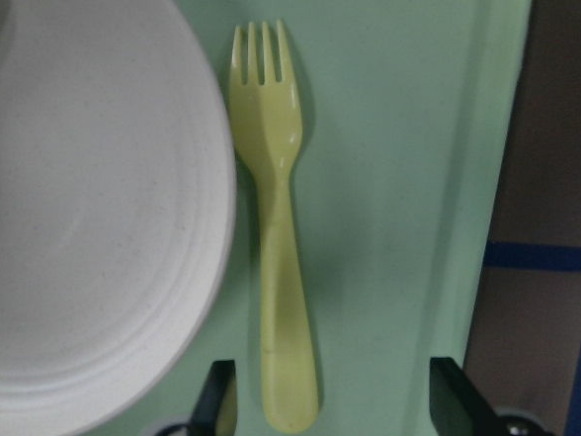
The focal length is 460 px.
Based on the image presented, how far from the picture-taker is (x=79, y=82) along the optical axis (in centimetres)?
17.1

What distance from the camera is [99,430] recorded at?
0.197 metres

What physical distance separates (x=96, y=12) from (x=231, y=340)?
132 mm

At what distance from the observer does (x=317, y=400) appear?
0.186 m

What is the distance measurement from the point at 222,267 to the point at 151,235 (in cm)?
3.9

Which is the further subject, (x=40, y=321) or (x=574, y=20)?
(x=40, y=321)

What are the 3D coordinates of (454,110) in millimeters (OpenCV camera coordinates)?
(60, -39, 167)

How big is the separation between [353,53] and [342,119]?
24mm

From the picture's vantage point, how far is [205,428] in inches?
4.75

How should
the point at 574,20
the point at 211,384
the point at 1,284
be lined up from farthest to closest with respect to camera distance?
1. the point at 1,284
2. the point at 574,20
3. the point at 211,384

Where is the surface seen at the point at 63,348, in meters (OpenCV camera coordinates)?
(-0.093, 0.054, 0.190)

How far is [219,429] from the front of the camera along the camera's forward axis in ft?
0.410

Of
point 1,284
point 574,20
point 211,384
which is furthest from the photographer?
point 1,284

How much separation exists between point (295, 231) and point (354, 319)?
0.138 feet

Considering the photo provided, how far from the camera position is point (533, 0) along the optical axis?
0.162 metres

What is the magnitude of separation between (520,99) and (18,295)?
21.0cm

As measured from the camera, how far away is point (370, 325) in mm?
181

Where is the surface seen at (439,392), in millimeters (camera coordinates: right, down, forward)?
(45, 53, 140)

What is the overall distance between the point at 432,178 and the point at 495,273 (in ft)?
0.148

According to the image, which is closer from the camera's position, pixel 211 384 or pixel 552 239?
pixel 211 384

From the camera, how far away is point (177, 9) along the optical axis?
145 mm

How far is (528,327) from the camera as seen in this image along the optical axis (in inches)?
7.04
